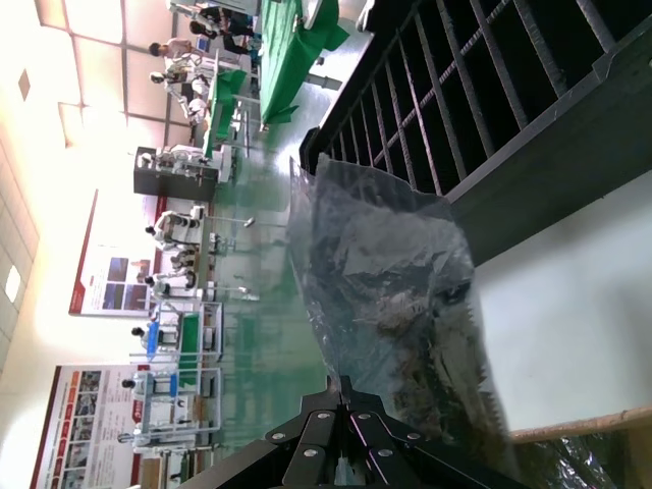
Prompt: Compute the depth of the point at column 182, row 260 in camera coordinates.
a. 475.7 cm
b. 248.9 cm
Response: a

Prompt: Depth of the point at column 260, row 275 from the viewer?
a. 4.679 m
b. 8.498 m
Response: a

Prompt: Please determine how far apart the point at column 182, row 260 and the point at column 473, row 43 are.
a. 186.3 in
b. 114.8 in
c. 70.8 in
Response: a

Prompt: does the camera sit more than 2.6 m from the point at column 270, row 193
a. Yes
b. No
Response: a

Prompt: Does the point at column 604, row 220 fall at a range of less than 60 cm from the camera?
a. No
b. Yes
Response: b

